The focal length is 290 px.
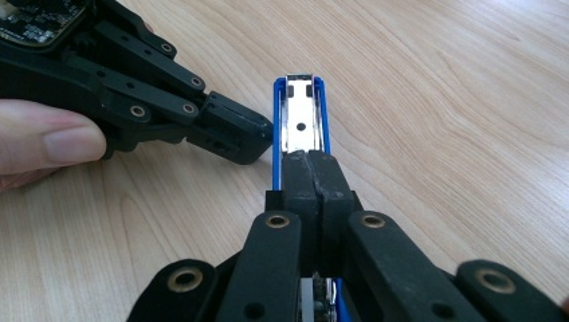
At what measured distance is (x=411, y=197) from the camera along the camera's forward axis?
15.3 cm

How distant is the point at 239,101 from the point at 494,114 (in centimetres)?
15.9

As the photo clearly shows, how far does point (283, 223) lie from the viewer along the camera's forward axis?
0.070 meters

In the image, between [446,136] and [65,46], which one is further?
[446,136]

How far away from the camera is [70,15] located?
0.350ft

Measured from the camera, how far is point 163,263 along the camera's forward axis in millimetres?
139

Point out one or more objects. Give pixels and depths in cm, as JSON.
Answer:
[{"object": "magazine", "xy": [299, 121], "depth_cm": 11.5}]

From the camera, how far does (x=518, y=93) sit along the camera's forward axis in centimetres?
18.6

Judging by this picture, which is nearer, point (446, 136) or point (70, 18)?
point (70, 18)

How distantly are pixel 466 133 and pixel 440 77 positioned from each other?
4.7 cm

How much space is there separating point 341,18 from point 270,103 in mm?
104

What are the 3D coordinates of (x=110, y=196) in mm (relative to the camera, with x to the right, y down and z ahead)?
(-94, 20, 158)

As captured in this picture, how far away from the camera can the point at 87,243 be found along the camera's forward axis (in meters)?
0.146

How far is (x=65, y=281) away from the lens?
0.137 metres

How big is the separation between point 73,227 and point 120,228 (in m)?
0.025

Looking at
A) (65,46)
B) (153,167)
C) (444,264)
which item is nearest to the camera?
(65,46)

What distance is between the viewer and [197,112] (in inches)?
4.96

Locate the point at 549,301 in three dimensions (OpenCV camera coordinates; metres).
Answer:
(0.045, 0.024, 0.050)
